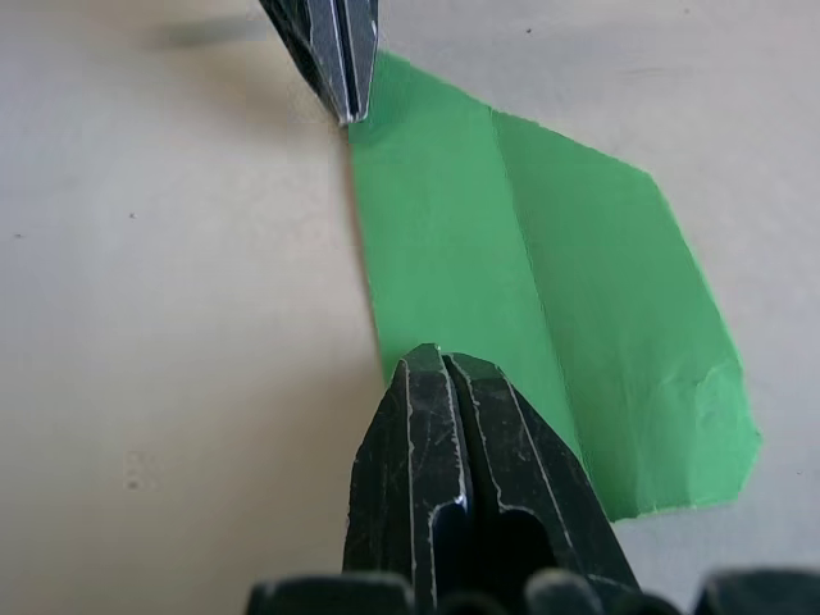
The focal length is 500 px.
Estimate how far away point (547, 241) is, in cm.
12.5
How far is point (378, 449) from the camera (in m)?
0.067
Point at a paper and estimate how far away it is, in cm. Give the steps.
Pixel: (522, 250)
Edges: (354, 170), (754, 427)
Apparent size = √((754 - 354)² + (427 - 170)²) = 475 px
Real size ≈ 11.2 cm
Distance = focal length × real size / apparent size = 500 × 11.2 / 475 = 11.8 cm
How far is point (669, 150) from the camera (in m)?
0.148
